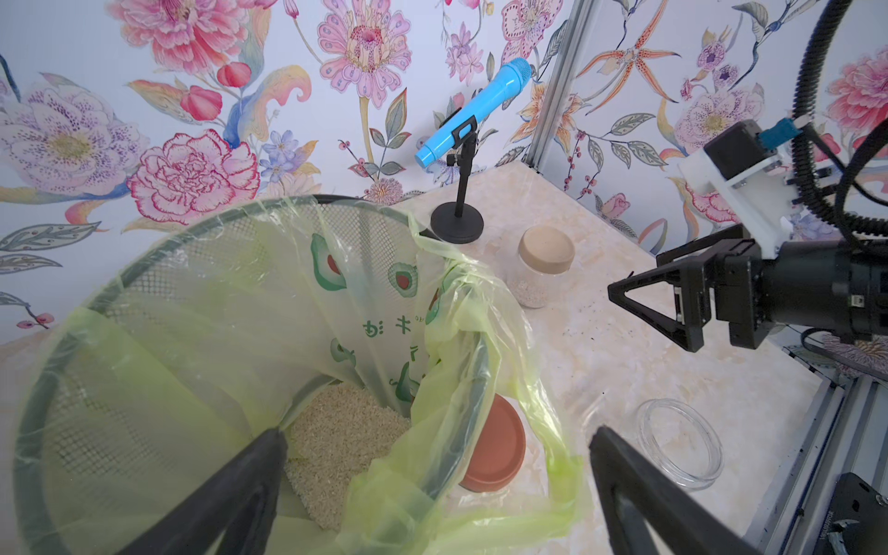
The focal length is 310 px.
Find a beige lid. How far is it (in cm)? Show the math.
Pixel: (547, 251)
Edge pixels: (521, 239), (572, 260)
Apparent span = √((572 − 521)² + (260 − 239)²) = 55 px
True span ≈ 8.1 cm
Depth = focal length × true span ÷ apparent span = 310 × 8.1 ÷ 55 = 45.7 cm
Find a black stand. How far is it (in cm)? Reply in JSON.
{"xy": [458, 222], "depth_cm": 64.3}
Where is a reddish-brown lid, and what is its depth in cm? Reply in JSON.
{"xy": [497, 457], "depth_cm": 28.8}
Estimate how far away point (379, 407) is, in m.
0.390
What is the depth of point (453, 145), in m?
0.494
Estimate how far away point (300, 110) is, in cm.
46.3
